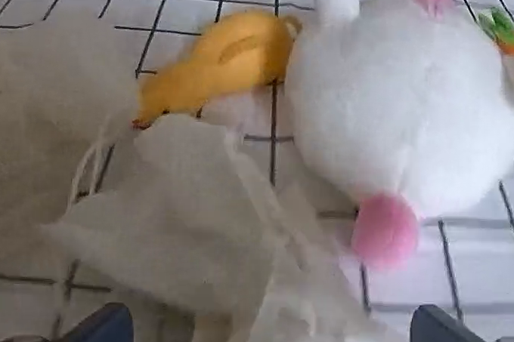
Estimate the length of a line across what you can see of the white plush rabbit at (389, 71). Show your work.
True span ≈ 9.1 cm
Edge pixels: (299, 150), (464, 8)
Span in the image = √((464 − 299)² + (150 − 8)²) = 218 px
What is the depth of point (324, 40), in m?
0.221
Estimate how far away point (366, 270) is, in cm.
22.4
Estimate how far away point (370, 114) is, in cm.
20.8
